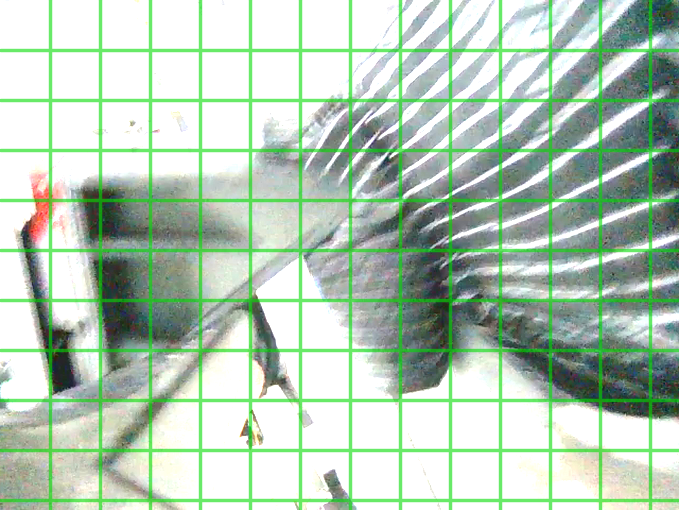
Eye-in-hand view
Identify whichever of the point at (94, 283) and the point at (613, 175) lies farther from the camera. point at (94, 283)
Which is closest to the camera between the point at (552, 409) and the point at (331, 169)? point at (552, 409)
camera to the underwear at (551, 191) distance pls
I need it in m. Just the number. 0.083
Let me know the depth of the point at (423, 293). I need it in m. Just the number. 0.123
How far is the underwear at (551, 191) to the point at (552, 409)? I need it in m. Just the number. 0.039
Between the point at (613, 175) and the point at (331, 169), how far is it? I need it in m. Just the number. 0.070
